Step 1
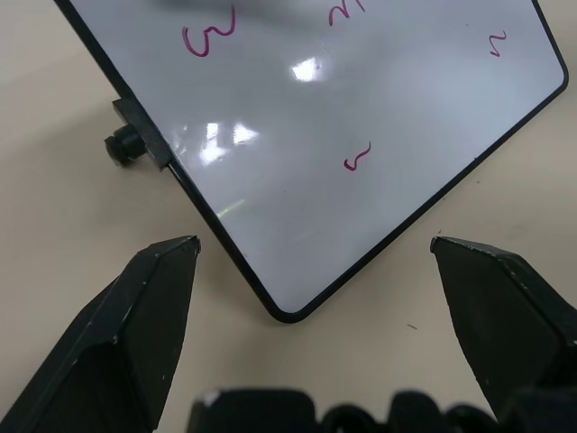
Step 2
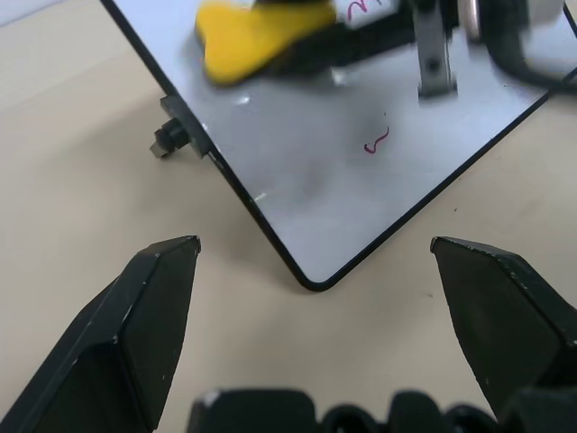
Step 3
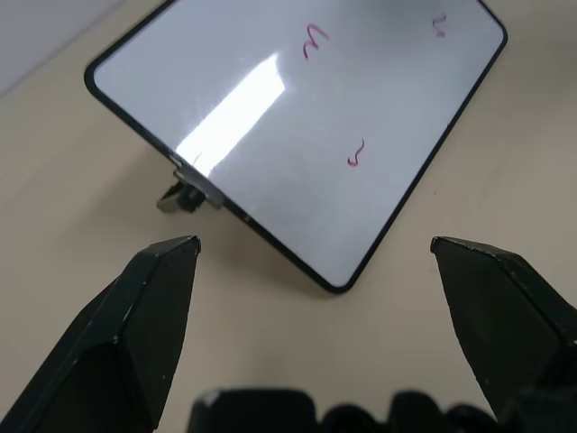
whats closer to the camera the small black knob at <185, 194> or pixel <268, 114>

The small black knob at <185, 194>

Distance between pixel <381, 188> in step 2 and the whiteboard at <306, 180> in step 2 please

0.046 m

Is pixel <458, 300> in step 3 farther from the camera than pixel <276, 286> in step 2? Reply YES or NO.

NO

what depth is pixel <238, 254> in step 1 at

0.164 m

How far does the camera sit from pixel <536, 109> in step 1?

0.246 m

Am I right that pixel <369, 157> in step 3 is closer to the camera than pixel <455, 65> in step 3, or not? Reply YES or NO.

YES

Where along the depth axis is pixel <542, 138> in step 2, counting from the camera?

0.235 m

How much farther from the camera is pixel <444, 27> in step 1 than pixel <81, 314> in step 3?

0.157 m

